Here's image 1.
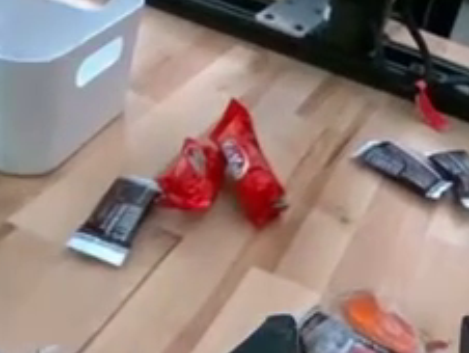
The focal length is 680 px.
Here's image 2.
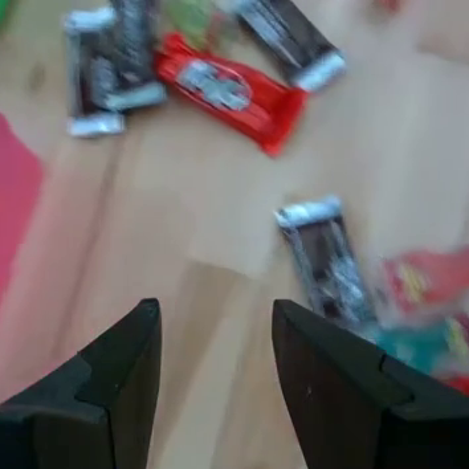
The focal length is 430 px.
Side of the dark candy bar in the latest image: right.
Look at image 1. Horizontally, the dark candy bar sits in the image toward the left.
